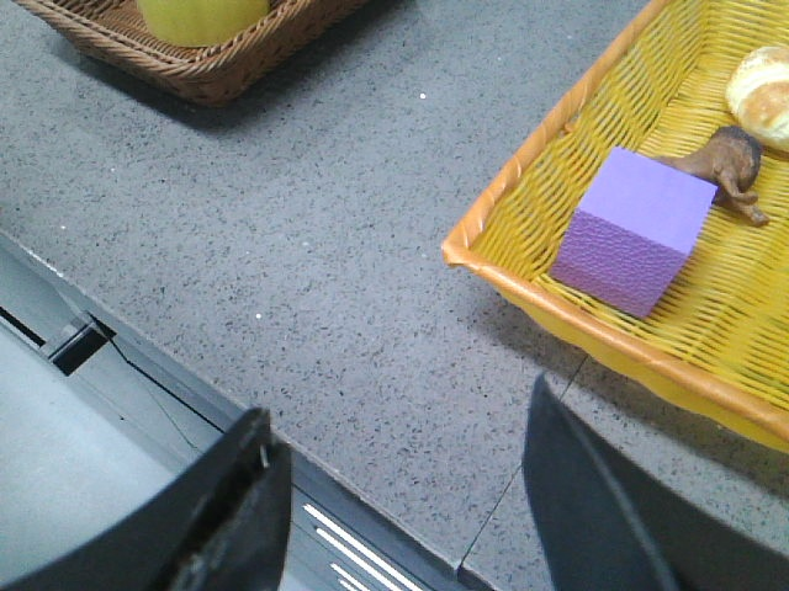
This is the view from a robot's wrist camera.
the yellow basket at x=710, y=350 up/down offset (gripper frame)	8.4 cm down
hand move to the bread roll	24.7 cm to the right, then 4.5 cm up, then 34.5 cm forward
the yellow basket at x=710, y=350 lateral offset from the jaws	17.3 cm to the right
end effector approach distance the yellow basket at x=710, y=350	20.8 cm
